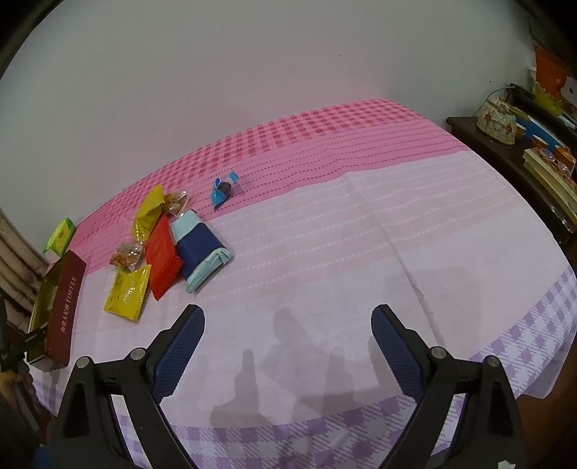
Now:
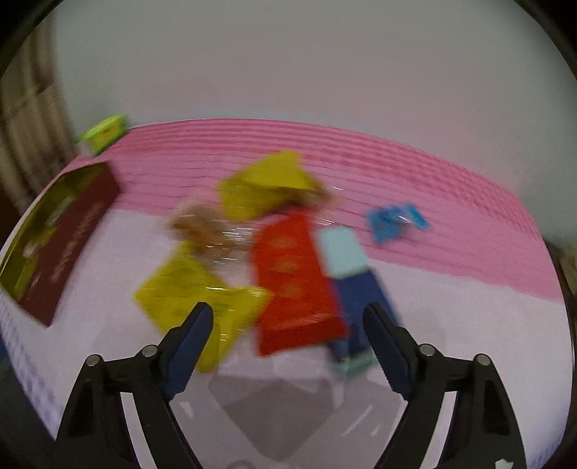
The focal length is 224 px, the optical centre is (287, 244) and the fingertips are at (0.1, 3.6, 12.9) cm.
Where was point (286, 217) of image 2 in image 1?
[159, 225]
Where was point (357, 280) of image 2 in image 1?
[190, 235]
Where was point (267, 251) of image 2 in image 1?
[149, 247]
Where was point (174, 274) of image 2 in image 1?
[117, 285]
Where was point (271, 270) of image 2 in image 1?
[151, 255]
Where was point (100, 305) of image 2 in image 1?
[92, 326]
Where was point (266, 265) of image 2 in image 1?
[149, 254]
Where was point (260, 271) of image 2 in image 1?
[147, 258]
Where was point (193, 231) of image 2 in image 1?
[119, 259]
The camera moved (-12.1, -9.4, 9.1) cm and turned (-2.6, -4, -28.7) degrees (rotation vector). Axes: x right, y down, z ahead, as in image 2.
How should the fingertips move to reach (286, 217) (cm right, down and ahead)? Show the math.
Same point in image 1: (159, 225)
Lens distortion: too large to triangulate
Estimated depth ≈ 17.7 cm
Right of the camera = (x − centre x) × depth ÷ focal length = (286 − 287) × 17.7 ÷ 224 = -0.1 cm
Down from the camera = (y − centre y) × depth ÷ focal length = (217 − 244) × 17.7 ÷ 224 = -2.1 cm
From the fingertips = (right, down, depth) − fingertips = (-0.1, -2.1, 17.7) − (0.1, 3.6, 12.9) = (-0.2, -5.7, 4.8) cm
Would closing now pinch that exact spot? no
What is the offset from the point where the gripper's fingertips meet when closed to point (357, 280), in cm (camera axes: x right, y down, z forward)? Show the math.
Same point in image 1: (190, 235)
Lens distortion: too large to triangulate
Estimated depth ≈ 15.0 cm
Right of the camera ≈ 4.9 cm
Down from the camera ≈ 2.5 cm
From the fingertips = (right, down, depth) − fingertips = (4.9, 2.5, 15.0) − (0.1, 3.6, 12.9) = (4.8, -1.1, 2.1) cm
Would closing now pinch that exact spot? no
